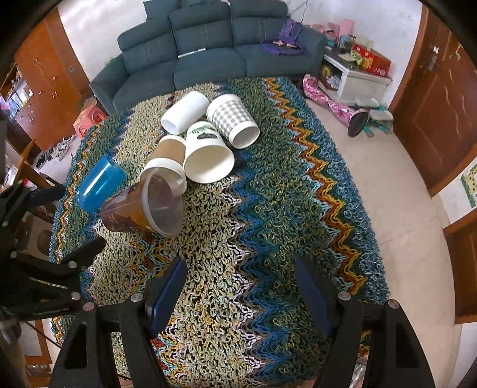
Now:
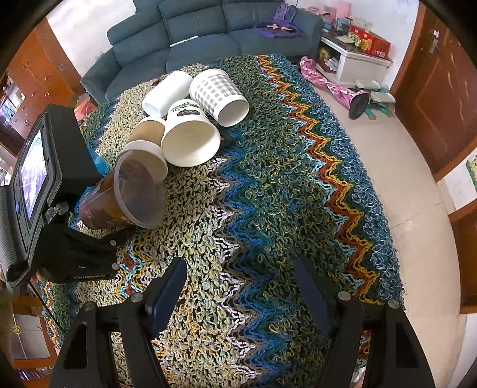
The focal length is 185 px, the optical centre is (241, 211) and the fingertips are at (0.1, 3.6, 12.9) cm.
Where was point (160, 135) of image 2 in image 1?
[181, 155]
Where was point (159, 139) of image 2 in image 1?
[181, 159]
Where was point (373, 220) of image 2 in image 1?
[361, 233]
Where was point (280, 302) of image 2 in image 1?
[282, 299]
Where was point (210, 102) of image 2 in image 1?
[227, 126]
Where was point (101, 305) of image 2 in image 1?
[116, 302]
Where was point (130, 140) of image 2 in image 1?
[152, 156]
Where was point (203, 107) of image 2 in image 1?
[219, 130]
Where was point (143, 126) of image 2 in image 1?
[165, 144]
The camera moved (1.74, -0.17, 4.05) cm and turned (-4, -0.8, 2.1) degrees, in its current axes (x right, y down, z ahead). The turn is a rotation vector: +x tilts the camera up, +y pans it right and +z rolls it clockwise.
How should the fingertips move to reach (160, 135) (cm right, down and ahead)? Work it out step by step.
In image 1: (181, 155)
Lens distortion: too large to triangulate
Depth ≈ 20.4 cm
Right of the camera ≈ -10.2 cm
Down from the camera ≈ -9.5 cm
Offset = (right, down, depth) − fingertips = (-10.2, -9.5, 20.4) − (0.1, 3.6, 12.9) = (-10.3, -13.1, 7.5) cm
If I closed now, would that point be between the fingertips? no
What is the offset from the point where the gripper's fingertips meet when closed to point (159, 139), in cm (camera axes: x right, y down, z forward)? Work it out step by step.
In image 1: (181, 159)
Lens distortion: too large to triangulate
Depth ≈ 19.9 cm
Right of the camera ≈ -10.0 cm
Down from the camera ≈ -8.8 cm
Offset = (right, down, depth) − fingertips = (-10.0, -8.8, 19.9) − (0.1, 3.6, 12.9) = (-10.1, -12.4, 7.0) cm
If I closed now, would that point be between the fingertips? no
